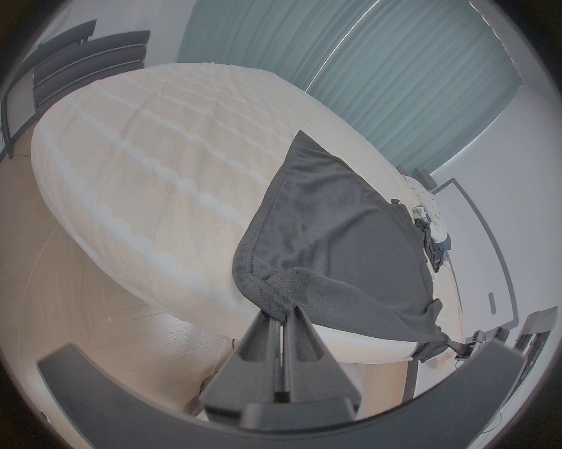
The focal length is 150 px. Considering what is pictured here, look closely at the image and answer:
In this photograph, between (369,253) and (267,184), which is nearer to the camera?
(267,184)

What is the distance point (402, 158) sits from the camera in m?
1.365

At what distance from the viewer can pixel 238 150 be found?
0.219m

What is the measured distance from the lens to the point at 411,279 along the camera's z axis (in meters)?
0.305

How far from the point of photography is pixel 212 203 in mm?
154

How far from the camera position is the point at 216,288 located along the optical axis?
123 mm

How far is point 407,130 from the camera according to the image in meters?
1.128

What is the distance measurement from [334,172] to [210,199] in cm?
27.4

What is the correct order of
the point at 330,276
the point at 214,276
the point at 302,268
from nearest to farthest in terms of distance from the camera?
the point at 214,276, the point at 302,268, the point at 330,276

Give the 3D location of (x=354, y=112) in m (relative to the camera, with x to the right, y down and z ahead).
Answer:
(0.731, -1.111, 1.193)

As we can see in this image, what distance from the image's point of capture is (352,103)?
3.734 ft

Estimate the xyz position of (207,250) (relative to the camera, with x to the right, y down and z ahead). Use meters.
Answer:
(-0.067, 0.023, 0.131)

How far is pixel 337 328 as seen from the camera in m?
0.152

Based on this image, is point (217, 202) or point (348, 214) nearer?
point (217, 202)

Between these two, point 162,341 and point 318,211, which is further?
point 162,341

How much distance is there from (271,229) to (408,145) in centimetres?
197.3

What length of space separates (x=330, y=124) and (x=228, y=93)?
52.6 centimetres

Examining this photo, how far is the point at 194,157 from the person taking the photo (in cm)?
17.0

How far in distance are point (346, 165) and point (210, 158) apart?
1.109ft

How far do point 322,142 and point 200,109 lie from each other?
13.35 inches

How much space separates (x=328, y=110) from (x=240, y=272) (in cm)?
120.2

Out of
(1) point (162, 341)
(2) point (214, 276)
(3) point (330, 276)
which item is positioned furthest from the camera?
(1) point (162, 341)

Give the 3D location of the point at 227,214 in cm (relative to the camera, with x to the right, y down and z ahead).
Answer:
(-5.6, -1.1, 15.7)
